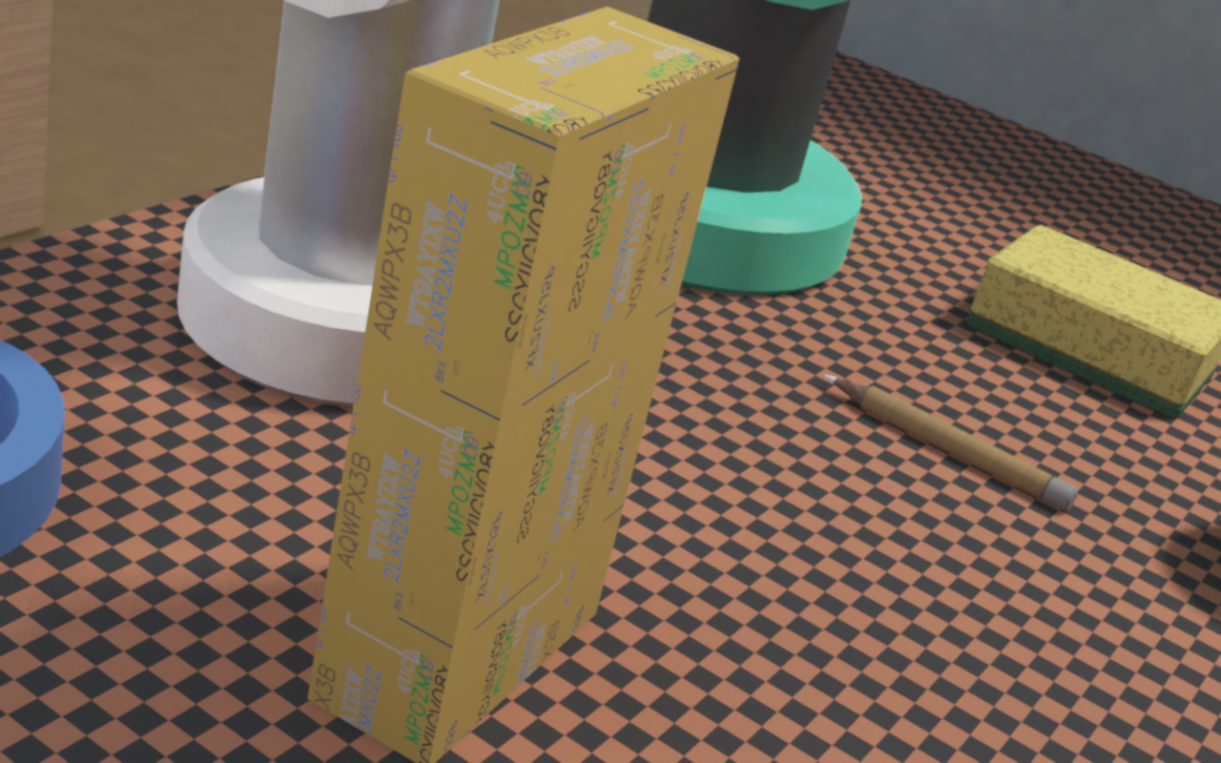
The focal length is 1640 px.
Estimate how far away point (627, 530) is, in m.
0.515
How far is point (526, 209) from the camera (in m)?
0.333
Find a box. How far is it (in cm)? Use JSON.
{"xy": [508, 362], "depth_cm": 34.9}
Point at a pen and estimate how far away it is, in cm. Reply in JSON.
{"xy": [961, 443], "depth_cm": 59.5}
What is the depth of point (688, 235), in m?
0.411
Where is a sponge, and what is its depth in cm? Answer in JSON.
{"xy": [1101, 319], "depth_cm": 66.8}
